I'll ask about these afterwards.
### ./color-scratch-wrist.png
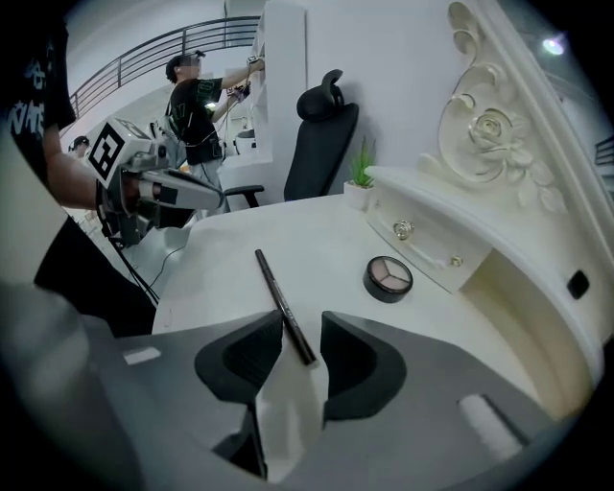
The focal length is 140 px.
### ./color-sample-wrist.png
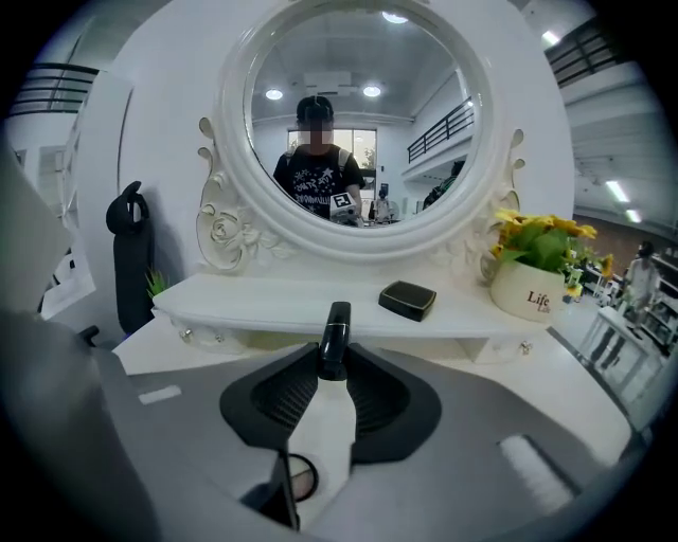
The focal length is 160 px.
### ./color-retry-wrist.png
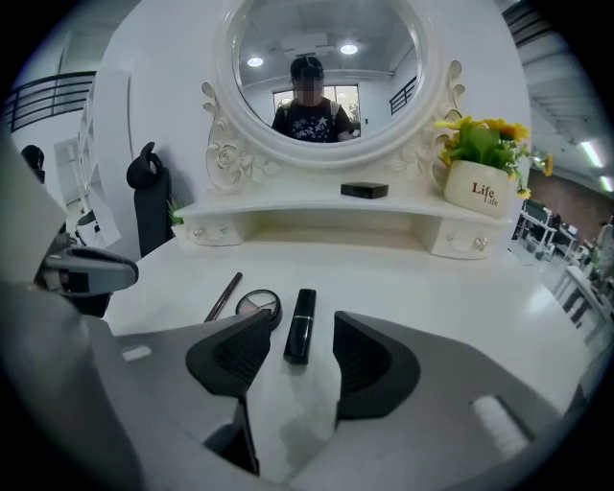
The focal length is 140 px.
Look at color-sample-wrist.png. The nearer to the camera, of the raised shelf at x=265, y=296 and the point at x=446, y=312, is the point at x=446, y=312.
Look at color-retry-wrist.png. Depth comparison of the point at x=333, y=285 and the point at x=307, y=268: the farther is the point at x=307, y=268.
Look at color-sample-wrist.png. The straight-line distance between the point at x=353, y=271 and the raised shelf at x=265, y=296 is 5.8 inches.
